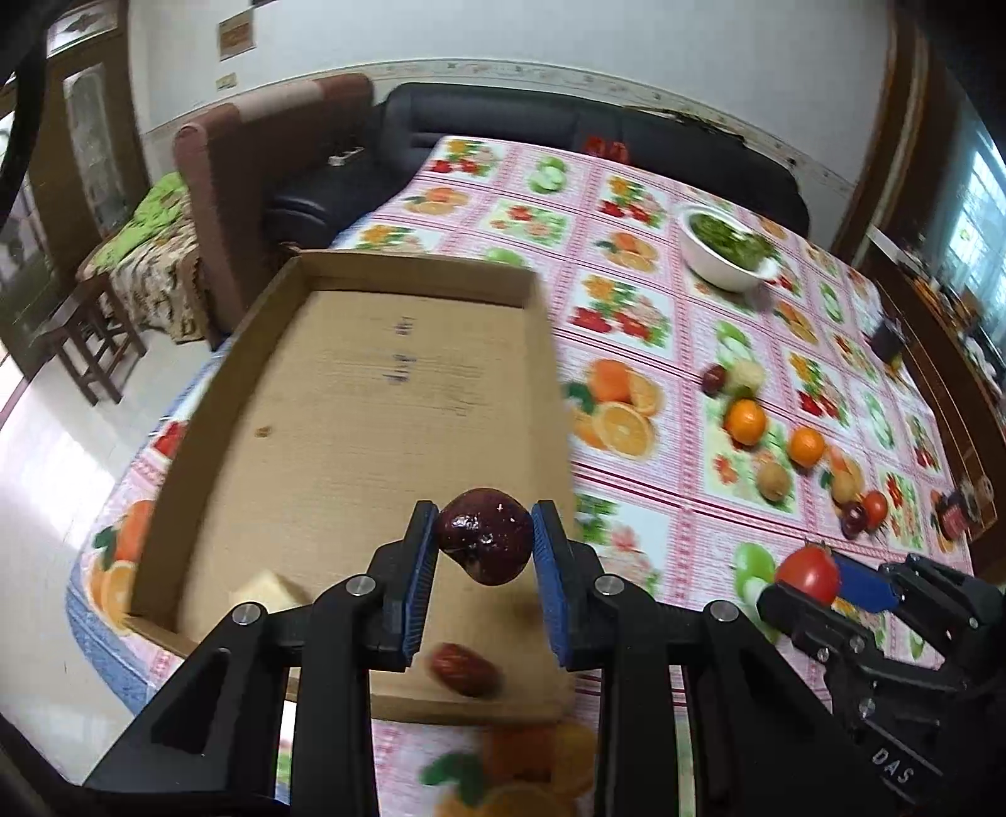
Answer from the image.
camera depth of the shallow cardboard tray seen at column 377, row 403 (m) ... 0.242
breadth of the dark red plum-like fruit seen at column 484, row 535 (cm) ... 3.0
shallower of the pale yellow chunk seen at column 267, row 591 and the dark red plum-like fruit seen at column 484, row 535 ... dark red plum-like fruit
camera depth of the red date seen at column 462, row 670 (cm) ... 14.0
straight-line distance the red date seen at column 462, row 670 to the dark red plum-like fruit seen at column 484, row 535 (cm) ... 8.2
